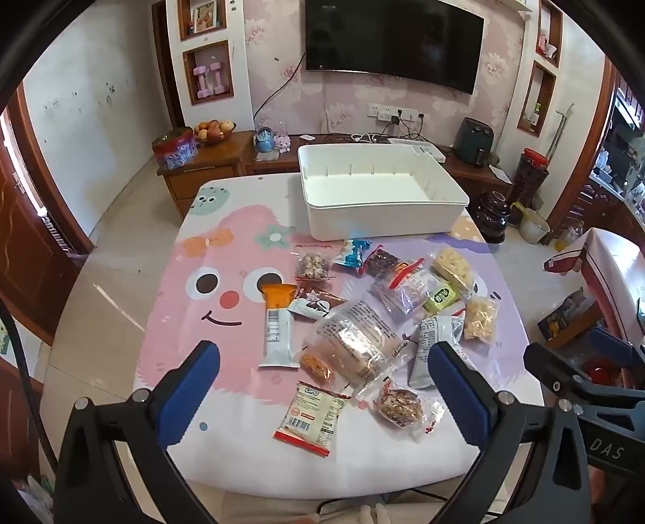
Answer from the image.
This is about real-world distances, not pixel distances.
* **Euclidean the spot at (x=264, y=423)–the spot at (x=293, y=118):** 1.634 m.
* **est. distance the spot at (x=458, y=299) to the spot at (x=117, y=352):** 1.487 m.
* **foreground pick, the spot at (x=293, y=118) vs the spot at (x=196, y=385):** The spot at (x=196, y=385).
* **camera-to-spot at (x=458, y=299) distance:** 0.364 m.
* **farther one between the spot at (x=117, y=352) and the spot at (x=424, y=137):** The spot at (x=424, y=137).
